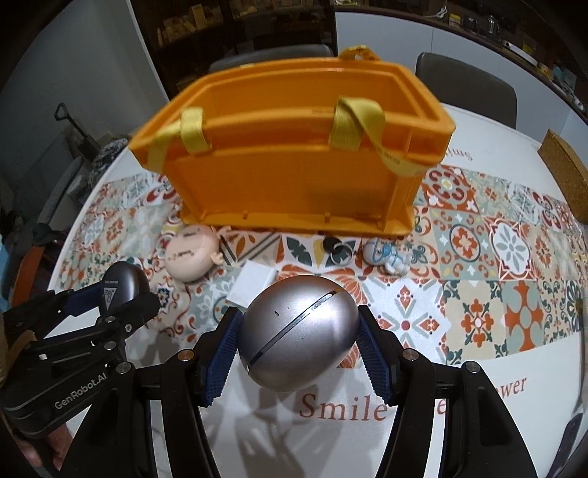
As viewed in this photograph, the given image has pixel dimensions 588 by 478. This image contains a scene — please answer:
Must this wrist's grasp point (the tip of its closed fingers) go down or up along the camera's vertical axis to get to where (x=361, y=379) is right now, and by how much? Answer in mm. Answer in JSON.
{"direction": "down", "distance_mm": 78}

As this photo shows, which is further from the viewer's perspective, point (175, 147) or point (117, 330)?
point (175, 147)

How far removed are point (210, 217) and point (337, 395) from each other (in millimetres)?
245

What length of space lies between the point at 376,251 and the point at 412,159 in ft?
0.316

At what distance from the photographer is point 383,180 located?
0.178 m

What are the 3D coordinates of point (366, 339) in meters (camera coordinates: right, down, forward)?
(0.031, 0.038, 0.092)

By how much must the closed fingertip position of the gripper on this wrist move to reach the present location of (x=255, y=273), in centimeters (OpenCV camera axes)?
(-4.2, -1.7, 8.8)

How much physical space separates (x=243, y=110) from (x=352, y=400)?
0.393 m

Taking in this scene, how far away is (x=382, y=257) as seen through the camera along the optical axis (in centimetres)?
21.0

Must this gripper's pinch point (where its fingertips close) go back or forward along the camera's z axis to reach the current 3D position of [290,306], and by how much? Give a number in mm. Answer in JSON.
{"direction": "back", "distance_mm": 31}

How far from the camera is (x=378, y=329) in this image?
0.299ft

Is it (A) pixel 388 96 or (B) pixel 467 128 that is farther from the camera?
(B) pixel 467 128

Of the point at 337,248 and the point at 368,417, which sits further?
the point at 337,248

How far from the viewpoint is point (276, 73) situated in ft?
0.765

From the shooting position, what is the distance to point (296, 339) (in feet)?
0.299

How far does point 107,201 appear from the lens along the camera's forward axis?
367 mm

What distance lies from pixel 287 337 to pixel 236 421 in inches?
6.20

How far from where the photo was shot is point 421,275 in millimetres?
216

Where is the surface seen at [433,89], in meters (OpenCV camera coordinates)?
(0.357, -0.432, 0.397)

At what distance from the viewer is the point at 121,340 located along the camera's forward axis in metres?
0.098

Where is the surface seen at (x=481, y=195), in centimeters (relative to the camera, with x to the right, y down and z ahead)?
(28.6, -9.0, 25.8)

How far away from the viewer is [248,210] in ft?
0.848

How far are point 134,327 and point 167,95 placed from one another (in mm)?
1239

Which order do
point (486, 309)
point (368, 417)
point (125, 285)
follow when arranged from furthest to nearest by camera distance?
point (486, 309) > point (368, 417) > point (125, 285)

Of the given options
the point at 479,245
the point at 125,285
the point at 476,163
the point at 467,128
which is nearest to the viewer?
the point at 125,285

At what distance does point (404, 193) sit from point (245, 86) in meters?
0.259

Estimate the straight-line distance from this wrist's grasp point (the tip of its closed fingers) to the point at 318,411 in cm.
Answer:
11.4
